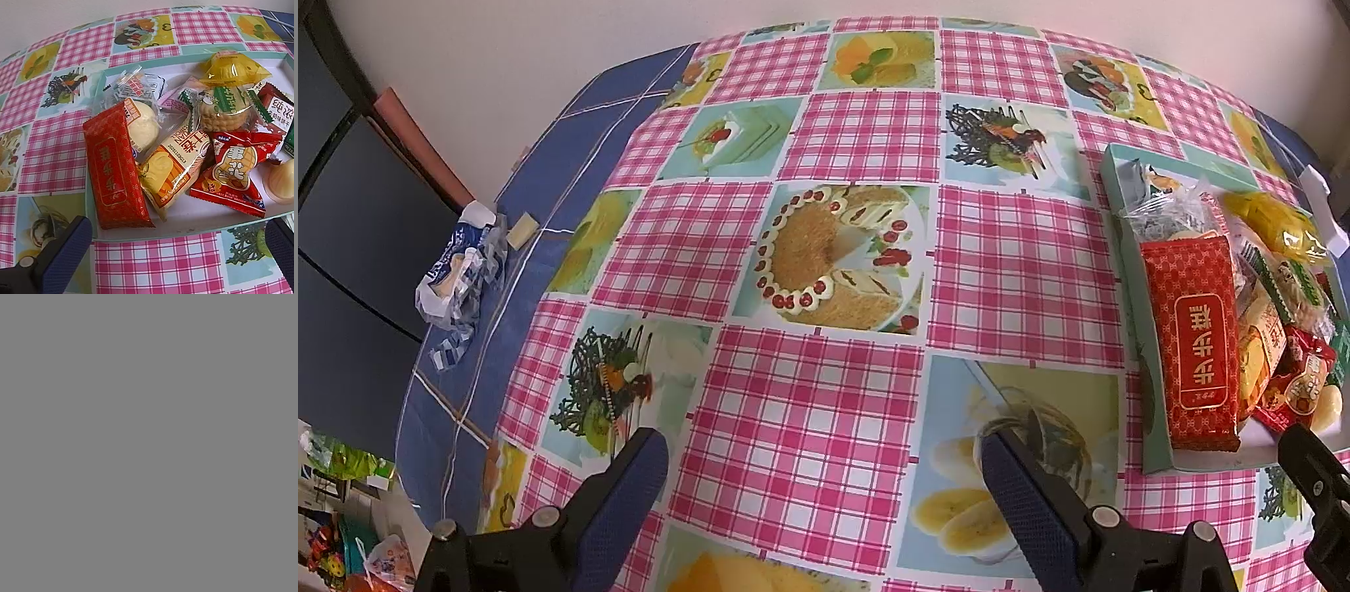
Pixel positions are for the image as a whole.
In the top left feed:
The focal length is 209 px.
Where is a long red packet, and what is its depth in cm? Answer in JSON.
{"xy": [115, 169], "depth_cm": 17.9}
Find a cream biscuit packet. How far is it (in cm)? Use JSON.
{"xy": [173, 172], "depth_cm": 18.0}
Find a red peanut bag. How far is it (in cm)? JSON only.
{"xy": [232, 172], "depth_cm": 16.5}
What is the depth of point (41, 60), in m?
0.36
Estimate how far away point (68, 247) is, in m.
0.08
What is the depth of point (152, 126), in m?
0.20
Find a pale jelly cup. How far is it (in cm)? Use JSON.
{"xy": [287, 179], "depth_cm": 17.7}
